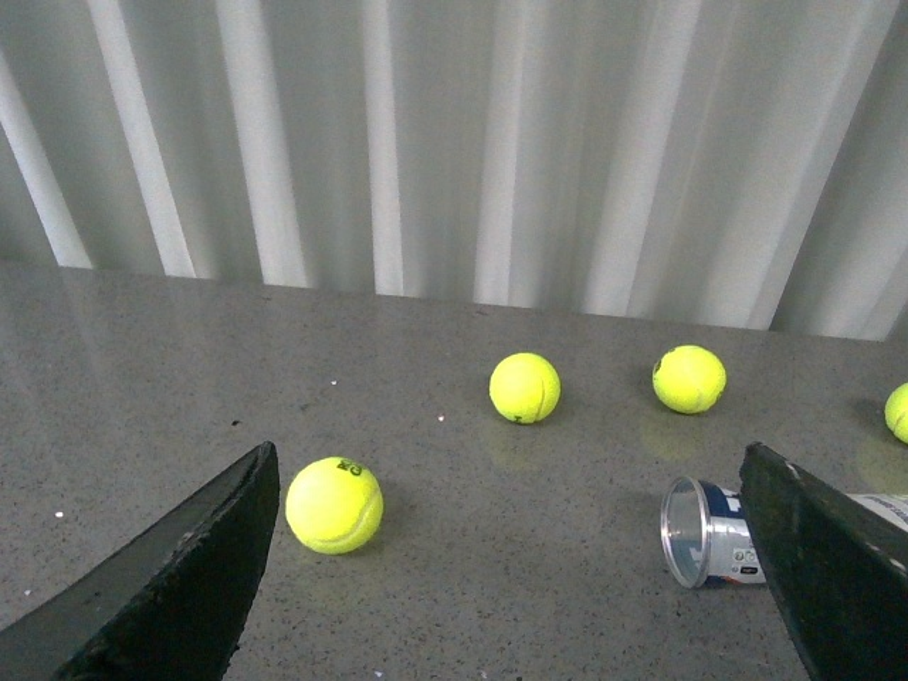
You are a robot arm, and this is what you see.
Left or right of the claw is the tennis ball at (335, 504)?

Left for the tennis ball at (335, 504).

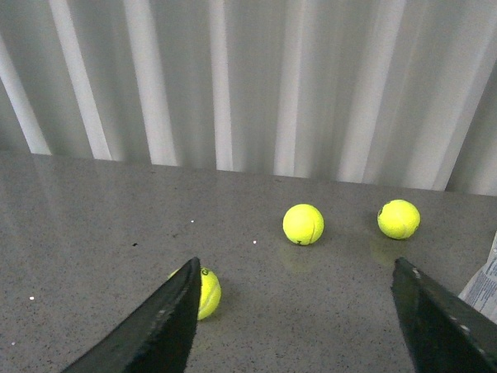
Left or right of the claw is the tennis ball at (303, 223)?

Right for the tennis ball at (303, 223).

